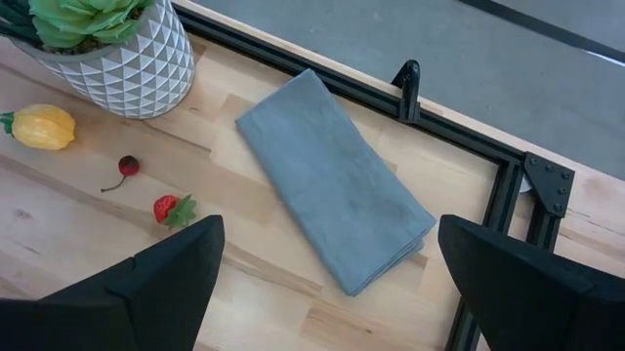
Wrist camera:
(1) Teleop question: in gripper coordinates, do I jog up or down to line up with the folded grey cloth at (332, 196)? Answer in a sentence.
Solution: You'd move down.
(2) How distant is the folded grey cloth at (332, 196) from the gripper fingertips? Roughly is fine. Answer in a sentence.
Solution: It's 25 cm.
